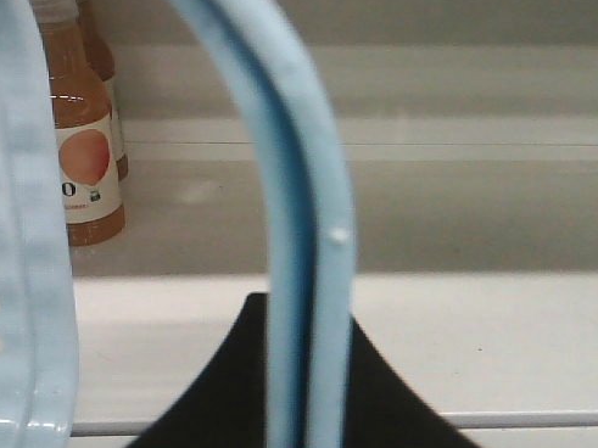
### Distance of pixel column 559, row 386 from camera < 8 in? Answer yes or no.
no

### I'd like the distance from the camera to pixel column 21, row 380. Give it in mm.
206 mm

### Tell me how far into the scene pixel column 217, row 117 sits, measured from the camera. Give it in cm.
62.8 cm

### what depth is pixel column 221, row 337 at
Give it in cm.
41.4 cm

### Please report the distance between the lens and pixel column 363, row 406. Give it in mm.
83 mm

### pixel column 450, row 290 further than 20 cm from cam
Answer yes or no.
yes

